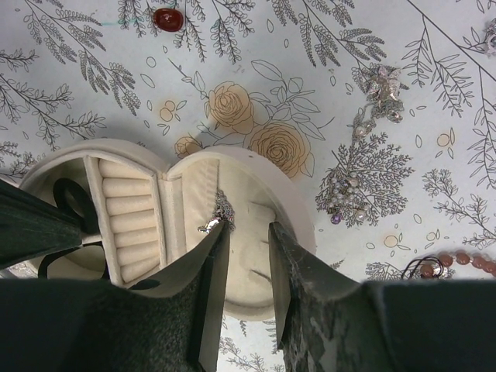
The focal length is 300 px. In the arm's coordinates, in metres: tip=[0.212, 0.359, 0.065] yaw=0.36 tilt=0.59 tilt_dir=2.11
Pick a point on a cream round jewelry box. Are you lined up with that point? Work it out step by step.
Cream round jewelry box: at (152, 205)
Going straight down, the gripper lands at: (252, 217)
Error right in the picture ≈ -0.068 m
Error up in the picture ≈ -0.005 m (measured in the arm's xy plane; from this camera angle, the point appears above the landing spot)
Picture right, in the arm's axes = (cos(yaw), sin(yaw)) = (cos(0.36), sin(0.36)) = (0.936, 0.352)
Picture up, in the arm's axes = (-sin(yaw), cos(yaw)) = (-0.352, 0.936)
Move = error right × picture right + error up × picture up = -0.068 × (0.936, 0.352) + (-0.005) × (-0.352, 0.936) = (-0.062, -0.029) m
New position = tip + move = (0.212, 0.359) + (-0.062, -0.029) = (0.150, 0.330) m
Distance to move = √((-0.062)² + (-0.029)²) = 0.068 m
Lined up (within 0.02 m)? 0.068 ≥ 0.02, so no
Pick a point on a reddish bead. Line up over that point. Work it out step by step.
Reddish bead: at (169, 19)
Going straight down, the gripper lands at: (252, 217)
Error right in the picture ≈ -0.052 m
Error up in the picture ≈ 0.104 m
Picture right, in the arm's axes = (cos(yaw), sin(yaw)) = (cos(0.36), sin(0.36)) = (0.936, 0.352)
Picture up, in the arm's axes = (-sin(yaw), cos(yaw)) = (-0.352, 0.936)
Move = error right × picture right + error up × picture up = -0.052 × (0.936, 0.352) + 0.104 × (-0.352, 0.936) = (-0.085, 0.079) m
New position = tip + move = (0.212, 0.359) + (-0.085, 0.079) = (0.127, 0.438) m
Distance to move = √((-0.085)² + 0.079²) = 0.116 m
Lined up before moving (within 0.02 m)? 0.116 ≥ 0.02, so no
